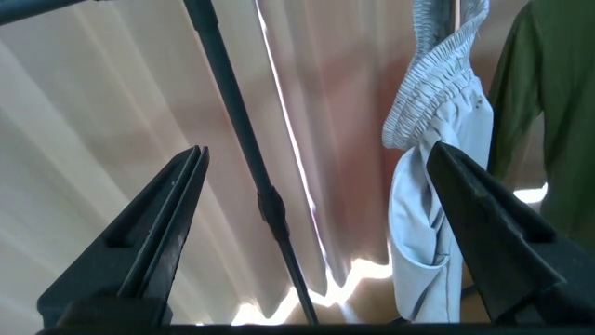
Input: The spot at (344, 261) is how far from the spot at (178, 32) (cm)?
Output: 84 cm
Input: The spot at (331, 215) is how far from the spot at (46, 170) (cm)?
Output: 66 cm
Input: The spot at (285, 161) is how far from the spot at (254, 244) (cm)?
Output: 27 cm
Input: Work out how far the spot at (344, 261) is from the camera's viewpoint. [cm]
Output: 103 cm
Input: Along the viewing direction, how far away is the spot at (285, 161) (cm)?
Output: 71 cm
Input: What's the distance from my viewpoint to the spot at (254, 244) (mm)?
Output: 833 mm
